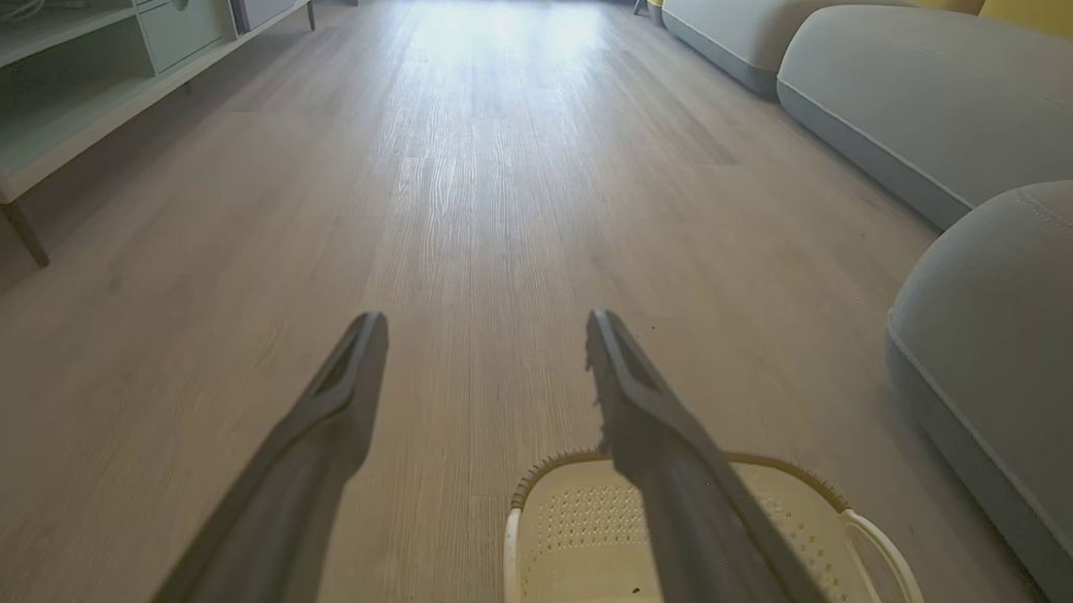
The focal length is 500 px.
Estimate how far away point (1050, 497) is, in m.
0.449
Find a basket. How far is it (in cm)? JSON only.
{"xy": [584, 602], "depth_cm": 48.8}
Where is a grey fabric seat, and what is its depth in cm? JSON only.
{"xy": [1024, 348], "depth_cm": 48.5}
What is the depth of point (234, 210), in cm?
108.5
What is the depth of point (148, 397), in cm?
69.1
